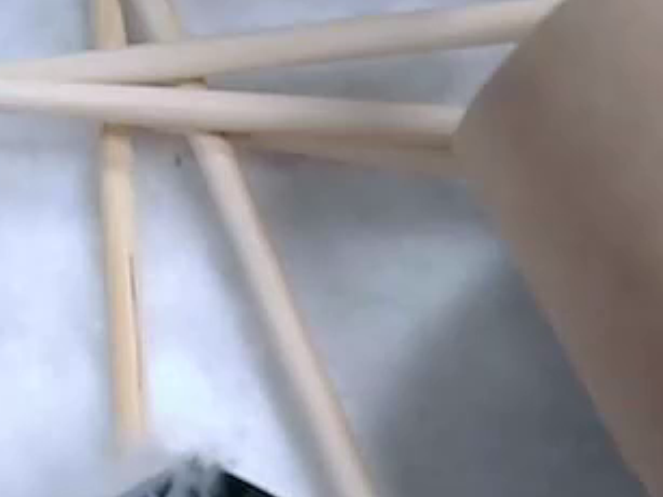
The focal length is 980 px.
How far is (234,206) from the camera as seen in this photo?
0.131 meters

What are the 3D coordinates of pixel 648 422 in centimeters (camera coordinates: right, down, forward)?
(2.7, 1.5, 8.6)

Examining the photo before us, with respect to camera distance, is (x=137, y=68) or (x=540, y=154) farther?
(x=137, y=68)

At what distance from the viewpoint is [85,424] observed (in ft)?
0.429

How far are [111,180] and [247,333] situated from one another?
0.093ft

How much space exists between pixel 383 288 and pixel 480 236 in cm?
1.4

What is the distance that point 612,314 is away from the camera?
0.085 m

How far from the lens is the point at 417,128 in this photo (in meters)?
0.131

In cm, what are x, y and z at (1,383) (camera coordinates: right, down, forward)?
(-4.6, 1.9, 13.2)

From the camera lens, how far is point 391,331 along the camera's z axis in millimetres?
131

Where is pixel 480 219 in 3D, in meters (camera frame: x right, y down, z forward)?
(0.020, -0.004, 0.133)

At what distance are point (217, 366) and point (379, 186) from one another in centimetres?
3.2

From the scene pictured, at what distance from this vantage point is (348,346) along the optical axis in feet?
0.430

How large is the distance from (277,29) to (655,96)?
2.47 inches

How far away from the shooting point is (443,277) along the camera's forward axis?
0.432 ft

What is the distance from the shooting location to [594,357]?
90 mm

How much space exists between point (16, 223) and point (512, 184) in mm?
74

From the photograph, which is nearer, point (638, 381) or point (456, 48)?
point (638, 381)

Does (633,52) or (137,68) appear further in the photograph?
(137,68)

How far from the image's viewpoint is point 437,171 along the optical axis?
133 mm
